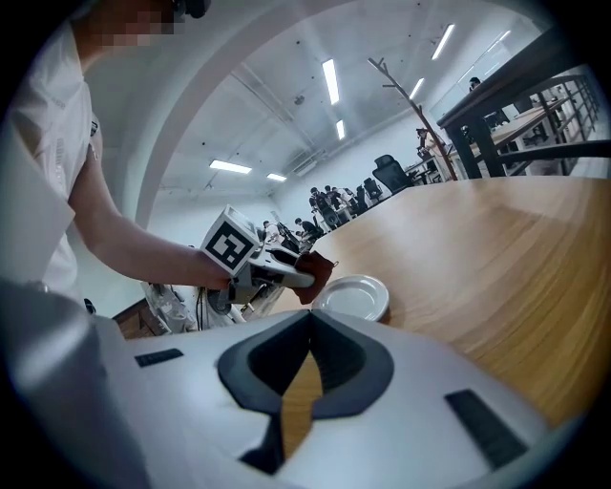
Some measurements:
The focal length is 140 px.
how far away is the surface at x=321, y=164 from the brown cloth located at x=315, y=271
~578 centimeters
closest to cam between the surface at x=270, y=180 and the brown cloth located at x=315, y=271?
the brown cloth located at x=315, y=271
Measure how far the surface at x=305, y=296 and the surface at x=226, y=194 are from each other.
~516 centimeters
